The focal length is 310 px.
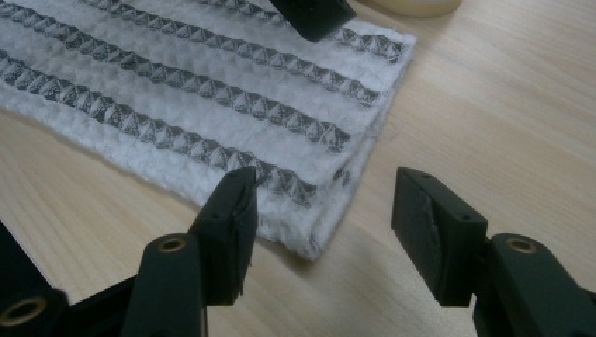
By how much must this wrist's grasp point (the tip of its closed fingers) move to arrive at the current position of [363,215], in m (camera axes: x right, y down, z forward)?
(0.020, 0.014, 0.019)

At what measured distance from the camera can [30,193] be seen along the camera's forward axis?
0.454ft

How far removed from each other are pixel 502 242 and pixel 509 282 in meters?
0.012

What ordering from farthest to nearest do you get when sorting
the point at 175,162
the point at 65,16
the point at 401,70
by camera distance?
1. the point at 65,16
2. the point at 401,70
3. the point at 175,162

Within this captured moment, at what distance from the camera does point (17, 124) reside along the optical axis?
0.157 metres

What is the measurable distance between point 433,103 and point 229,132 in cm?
10.8

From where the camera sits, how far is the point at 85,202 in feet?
0.444

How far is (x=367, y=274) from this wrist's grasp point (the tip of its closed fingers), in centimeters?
4.1

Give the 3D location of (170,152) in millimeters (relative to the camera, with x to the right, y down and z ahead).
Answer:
(-59, -7, 143)

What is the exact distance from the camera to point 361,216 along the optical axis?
0.431 feet

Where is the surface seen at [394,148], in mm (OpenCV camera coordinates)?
(47, -10, 148)

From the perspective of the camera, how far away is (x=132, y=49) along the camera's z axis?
17.9 cm

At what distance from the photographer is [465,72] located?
0.173 m

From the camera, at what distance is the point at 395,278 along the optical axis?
0.119 metres

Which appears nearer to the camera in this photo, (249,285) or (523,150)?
(249,285)

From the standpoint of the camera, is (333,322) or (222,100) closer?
(333,322)

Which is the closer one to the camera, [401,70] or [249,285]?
[249,285]

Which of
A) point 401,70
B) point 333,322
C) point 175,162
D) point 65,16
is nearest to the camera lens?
point 333,322

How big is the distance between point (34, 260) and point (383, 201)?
14.7 centimetres

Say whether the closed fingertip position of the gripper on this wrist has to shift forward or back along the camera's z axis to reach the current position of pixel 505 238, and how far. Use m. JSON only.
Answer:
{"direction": "back", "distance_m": 0.045}

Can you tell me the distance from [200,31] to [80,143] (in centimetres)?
9.4

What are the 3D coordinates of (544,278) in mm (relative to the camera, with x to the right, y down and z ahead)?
(45, 20, 55)

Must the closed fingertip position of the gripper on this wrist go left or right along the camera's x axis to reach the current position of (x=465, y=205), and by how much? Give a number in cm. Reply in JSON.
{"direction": "right", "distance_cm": 3.2}

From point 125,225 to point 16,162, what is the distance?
70 mm

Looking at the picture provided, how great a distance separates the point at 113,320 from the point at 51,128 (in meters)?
0.141

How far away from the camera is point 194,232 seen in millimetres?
66

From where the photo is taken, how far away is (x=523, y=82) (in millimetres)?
169
